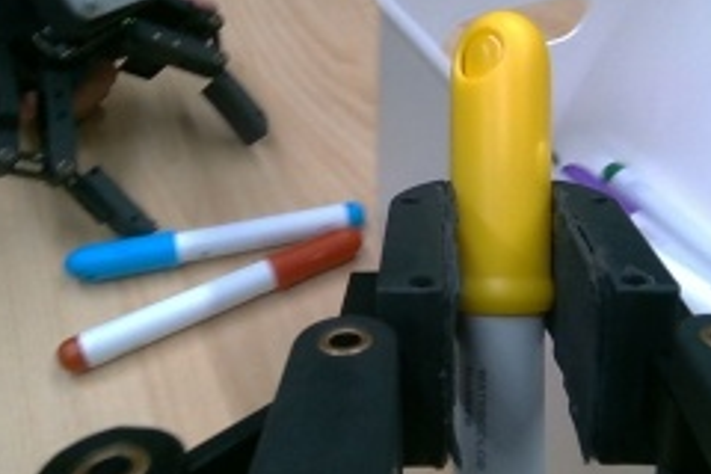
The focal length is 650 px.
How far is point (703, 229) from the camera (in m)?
0.336
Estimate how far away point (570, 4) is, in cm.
51.0
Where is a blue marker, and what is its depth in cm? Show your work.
Pixel: (140, 256)
Opposite edges: (66, 267), (364, 216)
Size in the image = sqrt((364 - 66)**2 + (267 - 216)**2) = 302 px
Actual size ~ 13.3 cm
Depth = focal length * actual size / size in the image = 650 * 13.3 / 302 = 28.6 cm
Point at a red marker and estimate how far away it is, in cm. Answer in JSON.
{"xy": [306, 259], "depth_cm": 29.9}
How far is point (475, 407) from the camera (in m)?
0.101
